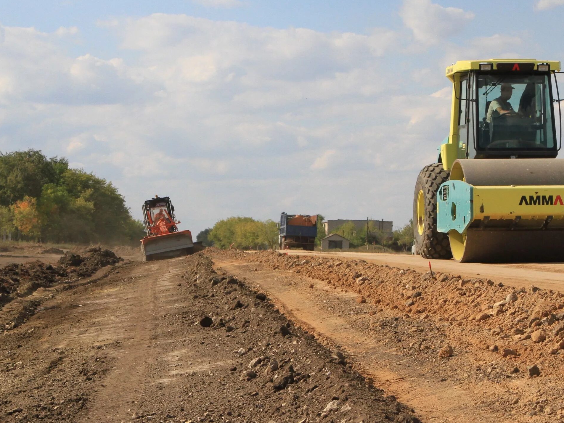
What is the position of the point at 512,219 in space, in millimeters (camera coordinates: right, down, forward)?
(3951, 131, 13766)

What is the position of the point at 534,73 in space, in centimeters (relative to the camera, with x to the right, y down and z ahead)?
(515, -281, 1628)

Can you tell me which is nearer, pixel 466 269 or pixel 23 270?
pixel 466 269

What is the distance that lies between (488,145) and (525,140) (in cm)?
77

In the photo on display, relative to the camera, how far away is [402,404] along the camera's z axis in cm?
713

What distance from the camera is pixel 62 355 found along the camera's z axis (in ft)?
38.9

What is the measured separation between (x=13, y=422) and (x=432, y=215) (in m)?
11.0

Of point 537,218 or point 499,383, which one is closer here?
point 499,383

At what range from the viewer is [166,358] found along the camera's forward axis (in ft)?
36.2

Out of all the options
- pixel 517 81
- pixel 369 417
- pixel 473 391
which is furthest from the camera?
pixel 517 81

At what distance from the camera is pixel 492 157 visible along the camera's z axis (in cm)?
1619

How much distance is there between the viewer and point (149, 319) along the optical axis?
1534cm

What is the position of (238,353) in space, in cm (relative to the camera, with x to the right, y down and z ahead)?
(-58, 189, 1057)

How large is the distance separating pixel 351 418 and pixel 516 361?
8.48 feet

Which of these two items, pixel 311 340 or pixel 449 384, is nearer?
pixel 449 384

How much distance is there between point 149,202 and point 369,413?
37.5 metres

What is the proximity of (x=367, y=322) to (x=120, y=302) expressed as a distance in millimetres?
9148

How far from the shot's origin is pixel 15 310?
18.9m

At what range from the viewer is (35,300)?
71.4ft

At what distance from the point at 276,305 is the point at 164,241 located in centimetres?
2494

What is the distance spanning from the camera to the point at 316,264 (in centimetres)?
2153

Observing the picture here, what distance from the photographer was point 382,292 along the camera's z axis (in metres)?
14.2

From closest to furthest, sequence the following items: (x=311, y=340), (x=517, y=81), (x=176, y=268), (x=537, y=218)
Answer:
(x=311, y=340) < (x=537, y=218) < (x=517, y=81) < (x=176, y=268)
